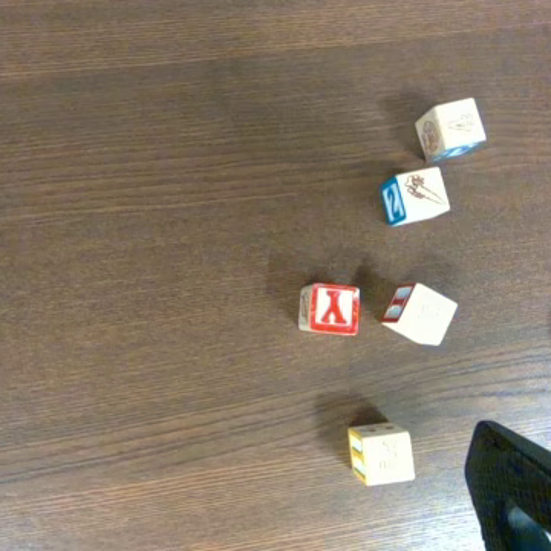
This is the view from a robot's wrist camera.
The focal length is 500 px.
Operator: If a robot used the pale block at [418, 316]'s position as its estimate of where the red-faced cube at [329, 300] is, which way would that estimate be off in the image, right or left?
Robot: right
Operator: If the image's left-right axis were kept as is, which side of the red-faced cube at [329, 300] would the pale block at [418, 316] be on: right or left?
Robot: right
